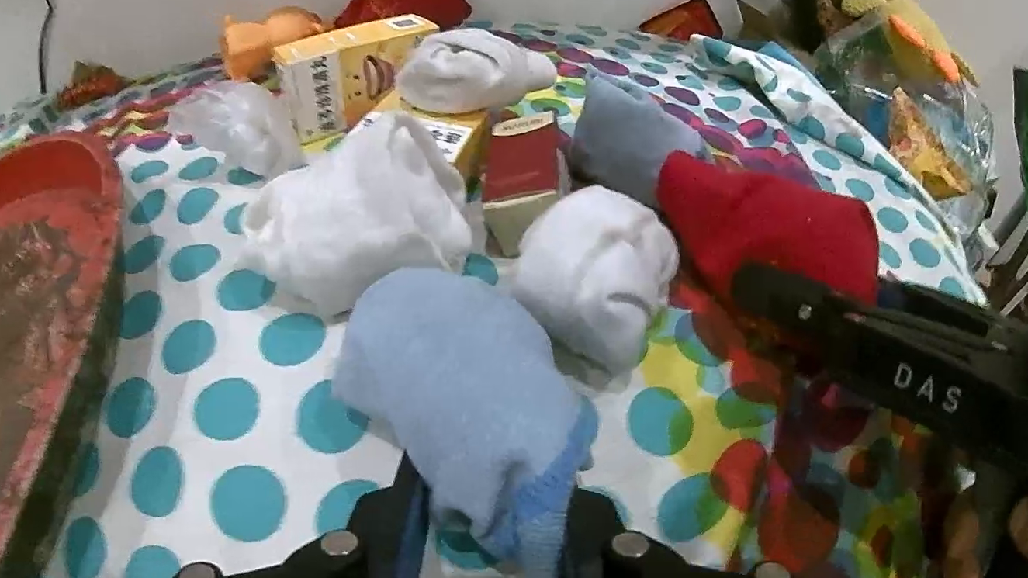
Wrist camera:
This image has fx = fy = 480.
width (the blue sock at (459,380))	4 cm
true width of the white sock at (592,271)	5 cm
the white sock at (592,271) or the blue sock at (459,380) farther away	The white sock
